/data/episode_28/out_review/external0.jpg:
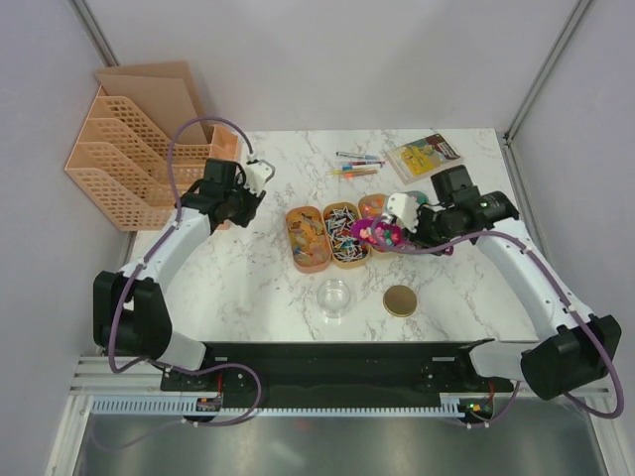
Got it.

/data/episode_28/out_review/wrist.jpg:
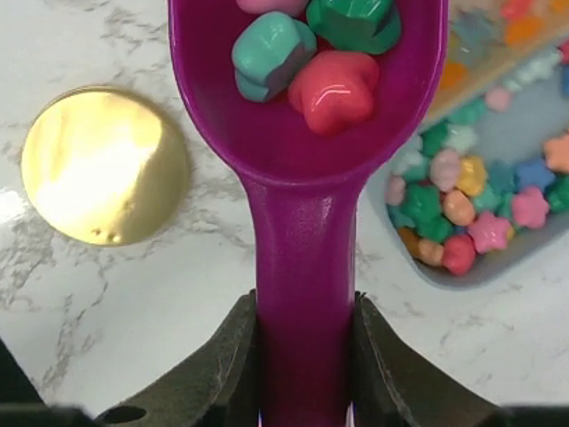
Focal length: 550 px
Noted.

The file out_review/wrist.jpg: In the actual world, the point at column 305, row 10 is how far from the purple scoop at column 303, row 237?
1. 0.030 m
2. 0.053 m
2
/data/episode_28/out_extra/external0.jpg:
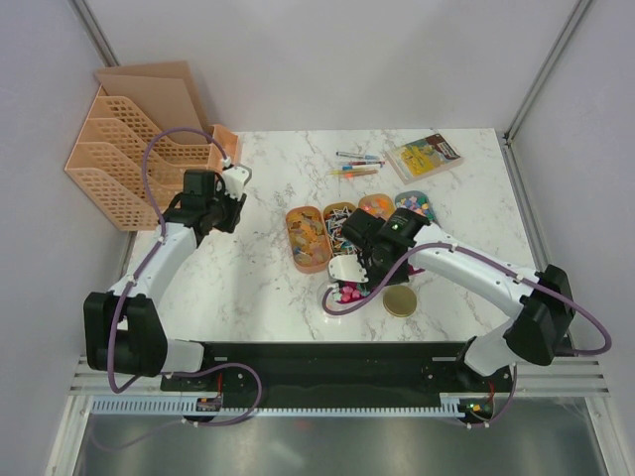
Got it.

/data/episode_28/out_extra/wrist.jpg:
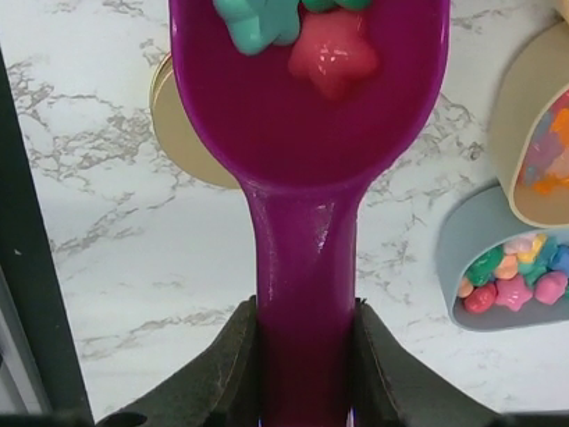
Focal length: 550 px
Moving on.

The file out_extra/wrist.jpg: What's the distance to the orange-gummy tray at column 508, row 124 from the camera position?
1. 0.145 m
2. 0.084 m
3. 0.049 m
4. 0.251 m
4
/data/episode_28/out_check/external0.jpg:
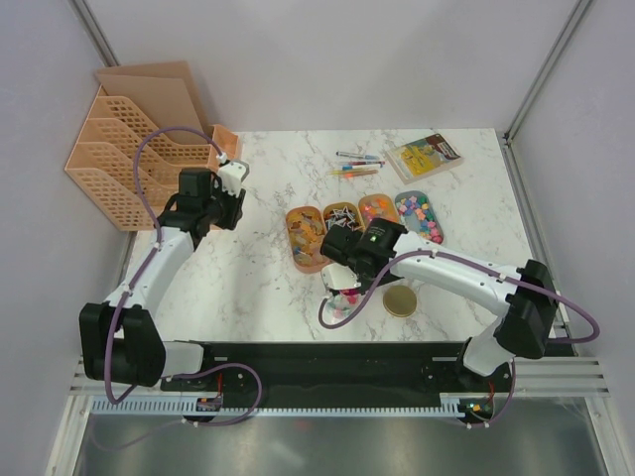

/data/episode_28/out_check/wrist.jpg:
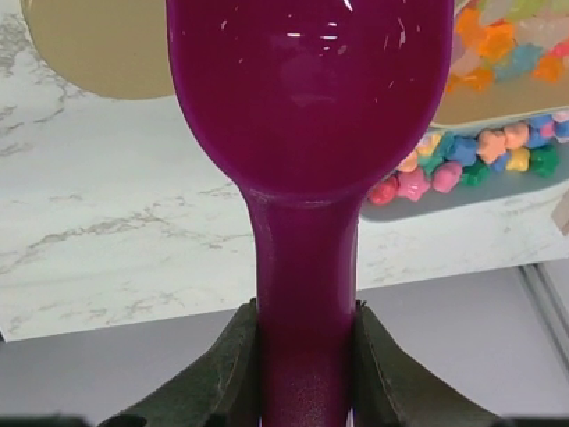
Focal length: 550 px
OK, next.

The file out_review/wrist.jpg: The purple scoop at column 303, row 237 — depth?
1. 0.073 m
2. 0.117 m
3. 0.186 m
2
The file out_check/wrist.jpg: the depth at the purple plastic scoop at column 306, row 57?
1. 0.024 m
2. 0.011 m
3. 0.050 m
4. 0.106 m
4
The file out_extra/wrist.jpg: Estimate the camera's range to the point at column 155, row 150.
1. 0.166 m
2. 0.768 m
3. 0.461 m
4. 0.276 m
4
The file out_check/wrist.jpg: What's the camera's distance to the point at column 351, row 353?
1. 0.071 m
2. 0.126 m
2
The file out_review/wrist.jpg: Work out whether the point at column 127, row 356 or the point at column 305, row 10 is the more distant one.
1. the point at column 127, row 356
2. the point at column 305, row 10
1
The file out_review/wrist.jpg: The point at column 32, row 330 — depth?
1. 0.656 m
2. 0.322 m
2
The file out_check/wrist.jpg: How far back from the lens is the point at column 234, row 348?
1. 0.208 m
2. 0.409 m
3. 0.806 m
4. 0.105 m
4
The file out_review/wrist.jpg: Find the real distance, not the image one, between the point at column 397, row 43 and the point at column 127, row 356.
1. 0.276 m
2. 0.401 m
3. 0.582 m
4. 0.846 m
1
